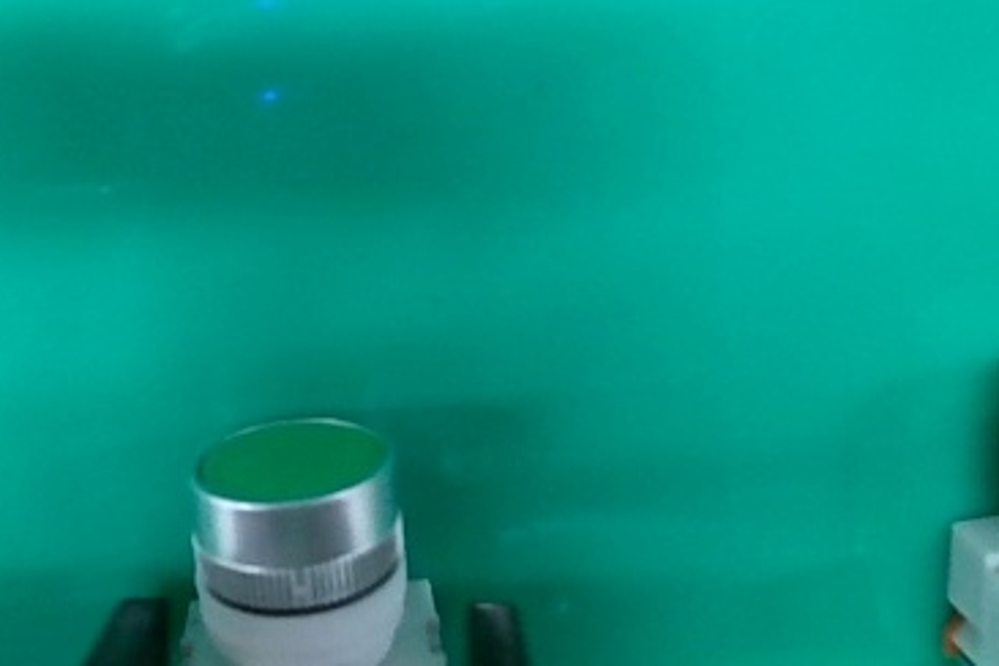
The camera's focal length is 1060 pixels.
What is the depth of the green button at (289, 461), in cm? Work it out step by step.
True span: about 2.5 cm
Edge pixels: (197, 473), (386, 450)
Span in pixels = sqrt((386 - 197)^2 + (473 - 450)^2) = 190 px
Distance from the camera = focal length * true span / span in pixels = 1060 * 2.5 / 190 = 13.9 cm
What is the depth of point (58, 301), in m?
0.144
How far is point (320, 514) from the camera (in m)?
0.129
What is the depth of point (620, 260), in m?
0.149
